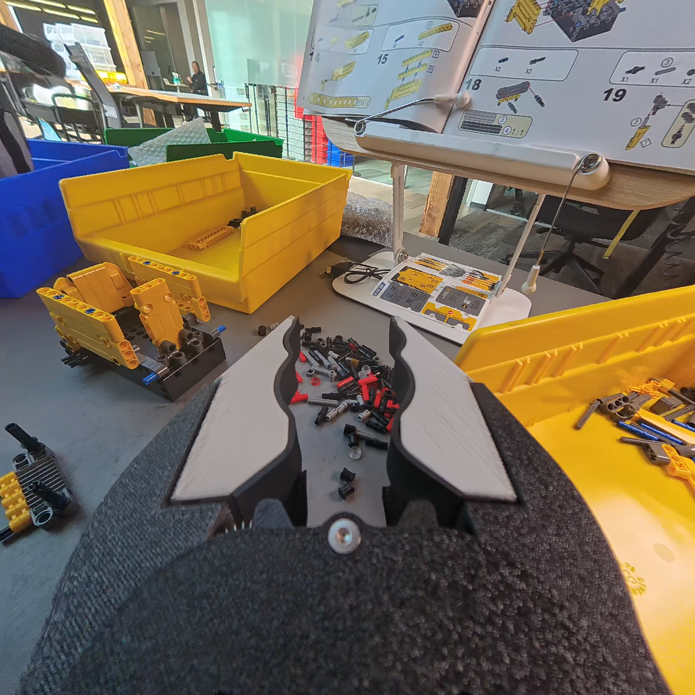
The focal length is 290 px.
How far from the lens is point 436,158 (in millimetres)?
257

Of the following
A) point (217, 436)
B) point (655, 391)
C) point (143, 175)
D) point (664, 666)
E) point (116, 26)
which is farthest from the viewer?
point (116, 26)

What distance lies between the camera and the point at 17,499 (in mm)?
159

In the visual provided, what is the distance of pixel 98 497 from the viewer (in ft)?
0.549

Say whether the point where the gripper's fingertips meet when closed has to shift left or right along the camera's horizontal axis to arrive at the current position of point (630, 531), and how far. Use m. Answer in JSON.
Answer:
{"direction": "right", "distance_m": 0.168}

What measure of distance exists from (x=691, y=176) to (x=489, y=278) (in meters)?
0.243

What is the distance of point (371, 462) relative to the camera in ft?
0.647

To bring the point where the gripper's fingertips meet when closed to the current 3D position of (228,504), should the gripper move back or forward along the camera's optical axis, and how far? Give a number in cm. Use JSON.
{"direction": "back", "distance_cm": 9.1}

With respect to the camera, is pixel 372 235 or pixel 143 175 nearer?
pixel 143 175

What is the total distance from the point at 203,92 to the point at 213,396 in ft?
22.789

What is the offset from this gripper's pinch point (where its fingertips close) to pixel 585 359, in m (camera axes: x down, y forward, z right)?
(0.023, 0.050, 0.165)

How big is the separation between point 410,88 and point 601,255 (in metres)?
2.820

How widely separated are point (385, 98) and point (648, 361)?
1.046 ft

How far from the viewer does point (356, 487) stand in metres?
0.184

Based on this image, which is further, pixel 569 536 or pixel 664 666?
pixel 664 666

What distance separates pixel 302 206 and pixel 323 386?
212mm

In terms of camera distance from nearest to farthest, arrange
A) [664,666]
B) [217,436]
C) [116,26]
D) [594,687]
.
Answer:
[594,687] < [217,436] < [664,666] < [116,26]

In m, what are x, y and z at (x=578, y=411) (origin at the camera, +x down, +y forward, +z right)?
(0.053, 0.241, 0.192)

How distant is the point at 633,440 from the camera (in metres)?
0.215

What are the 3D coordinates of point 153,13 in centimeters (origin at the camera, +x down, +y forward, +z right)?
(-559.9, 489.5, -326.0)

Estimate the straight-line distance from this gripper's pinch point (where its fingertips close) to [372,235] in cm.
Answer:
39.1

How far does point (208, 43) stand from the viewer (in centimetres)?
464.2

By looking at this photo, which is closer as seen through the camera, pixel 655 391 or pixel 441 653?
pixel 441 653

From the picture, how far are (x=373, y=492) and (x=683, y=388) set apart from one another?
0.307 metres

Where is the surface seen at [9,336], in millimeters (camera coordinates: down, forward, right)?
(-10, 260, -301)

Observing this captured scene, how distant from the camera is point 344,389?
238 millimetres

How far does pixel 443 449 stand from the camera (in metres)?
0.072
